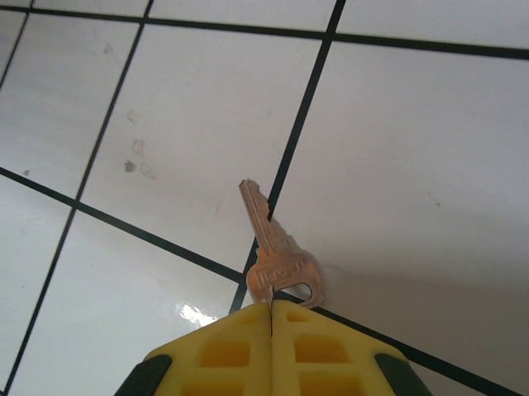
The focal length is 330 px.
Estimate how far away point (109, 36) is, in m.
0.17
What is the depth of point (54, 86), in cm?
18.4
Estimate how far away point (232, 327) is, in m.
0.08
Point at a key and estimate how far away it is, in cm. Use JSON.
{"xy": [282, 268], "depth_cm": 11.4}
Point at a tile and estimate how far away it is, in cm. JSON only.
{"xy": [61, 80], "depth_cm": 18.2}
